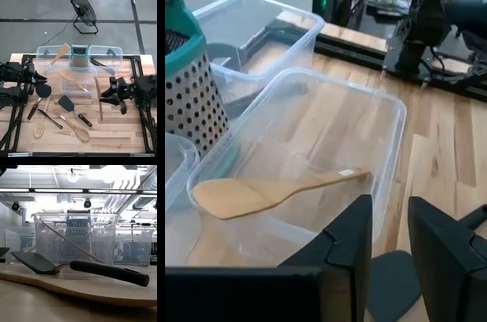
For alignment with the wooden spatula @ 269,191, the direction of travel is left.
For the fingertips to be even with the wooden spatula @ 269,191, the arm must advance 175 mm.
